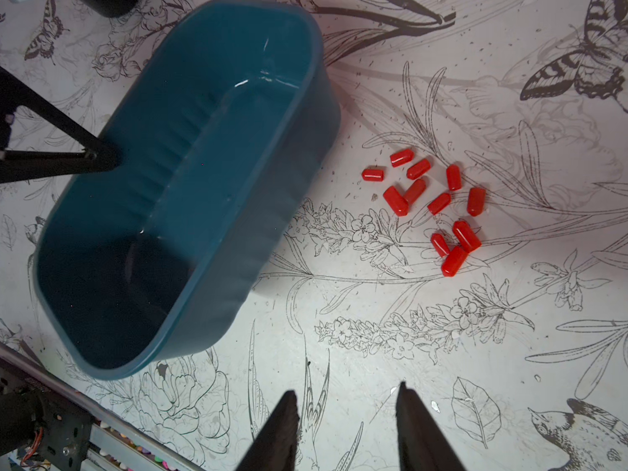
Quick one: depth of the metal rail at (97,434)? Report lengths in centimeters. Use a full sentence.
From the look of it, the metal rail at (97,434) is 33.6 centimetres from the camera.

Quick one: depth of the box at (196,174)? Report lengths in centimeters. Use a full sentence.
From the look of it, the box at (196,174) is 26.4 centimetres from the camera.

sideways + vertical offset from gripper axis to the box at (196,174)
Report lengths in centimeters. Use a full sentence.
For the TCP to aim directly at the box at (196,174), the required in-plane correction is 14.3 centimetres to the left and 2.6 centimetres up.

Sideways, where's the metal rail at (97,434) compared to the fingertips? Report lengths in centimeters. Use a full sentence.
The left-right offset of the metal rail at (97,434) with respect to the end effector is 30.0 centimetres to the left.

